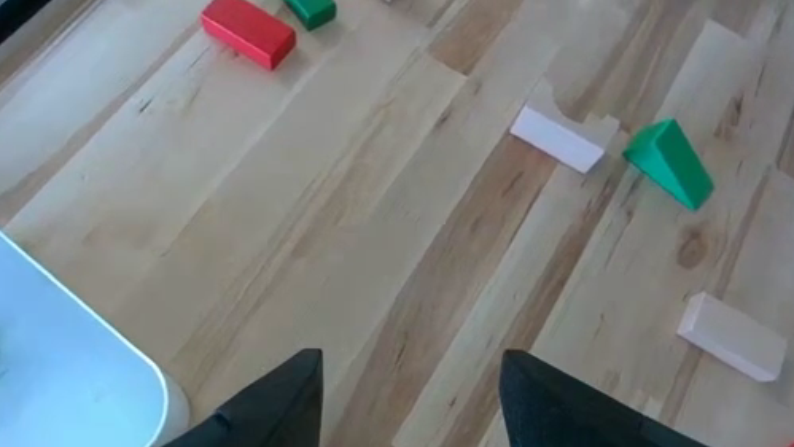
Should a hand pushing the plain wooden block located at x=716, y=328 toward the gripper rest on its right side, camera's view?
yes
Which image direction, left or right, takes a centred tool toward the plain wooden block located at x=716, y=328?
right
